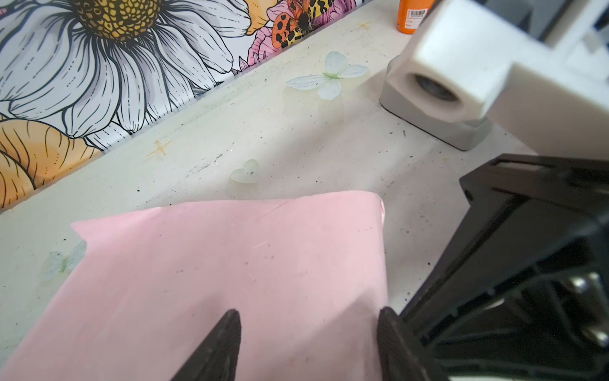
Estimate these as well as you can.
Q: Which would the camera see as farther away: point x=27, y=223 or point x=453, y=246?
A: point x=27, y=223
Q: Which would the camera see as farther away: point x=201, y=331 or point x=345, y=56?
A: point x=345, y=56
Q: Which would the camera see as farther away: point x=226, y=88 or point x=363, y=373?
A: point x=226, y=88
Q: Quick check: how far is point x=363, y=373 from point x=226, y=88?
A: 0.379 m
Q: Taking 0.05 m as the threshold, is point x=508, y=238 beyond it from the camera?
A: yes
